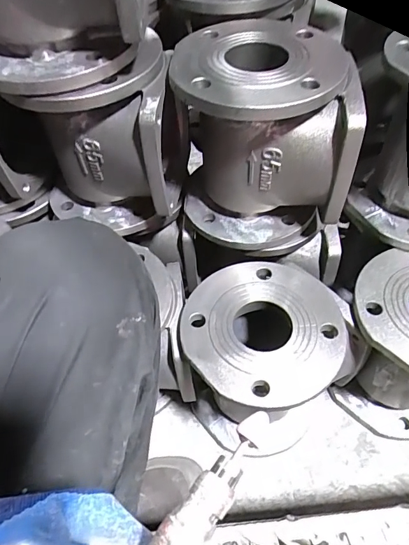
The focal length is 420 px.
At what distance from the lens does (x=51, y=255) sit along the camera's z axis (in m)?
0.232

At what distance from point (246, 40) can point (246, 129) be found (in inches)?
3.66

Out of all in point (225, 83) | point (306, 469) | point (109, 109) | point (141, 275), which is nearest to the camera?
point (141, 275)

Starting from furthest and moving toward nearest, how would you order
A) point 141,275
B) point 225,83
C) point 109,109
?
point 109,109 → point 225,83 → point 141,275

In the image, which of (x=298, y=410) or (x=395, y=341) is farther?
(x=298, y=410)

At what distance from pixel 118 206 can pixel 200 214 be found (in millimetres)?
109

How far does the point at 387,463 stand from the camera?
0.556m

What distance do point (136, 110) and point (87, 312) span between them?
0.954 feet

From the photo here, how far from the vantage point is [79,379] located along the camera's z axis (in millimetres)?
222

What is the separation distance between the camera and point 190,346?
0.452m

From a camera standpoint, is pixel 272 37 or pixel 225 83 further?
pixel 272 37

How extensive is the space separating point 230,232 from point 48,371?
0.350 meters

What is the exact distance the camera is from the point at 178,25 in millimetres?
513

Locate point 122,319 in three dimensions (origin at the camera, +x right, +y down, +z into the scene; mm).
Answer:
(-45, 26, 232)

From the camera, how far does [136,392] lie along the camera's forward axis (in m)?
0.233

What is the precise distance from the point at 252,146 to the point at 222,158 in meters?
0.073

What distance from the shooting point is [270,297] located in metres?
0.477

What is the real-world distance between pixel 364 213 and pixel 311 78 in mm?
205

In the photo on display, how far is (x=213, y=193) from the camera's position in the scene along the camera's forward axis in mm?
542

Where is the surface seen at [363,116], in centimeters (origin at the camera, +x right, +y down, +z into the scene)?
(14.6, -14.4, 38.8)

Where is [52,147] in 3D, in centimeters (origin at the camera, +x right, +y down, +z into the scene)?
(-18.0, -14.9, 50.0)

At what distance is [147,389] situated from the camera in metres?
0.245
